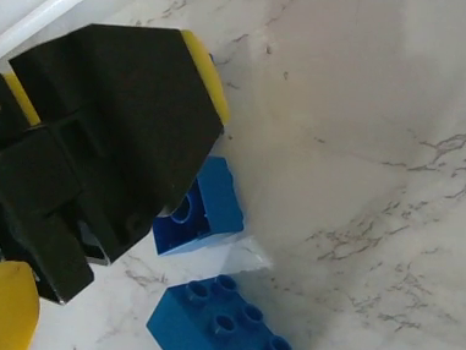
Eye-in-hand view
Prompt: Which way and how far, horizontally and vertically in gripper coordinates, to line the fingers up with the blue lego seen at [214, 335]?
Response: 2.0 cm to the left and 7.0 cm down

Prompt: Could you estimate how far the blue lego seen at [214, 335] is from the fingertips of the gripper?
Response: Around 8.7 cm

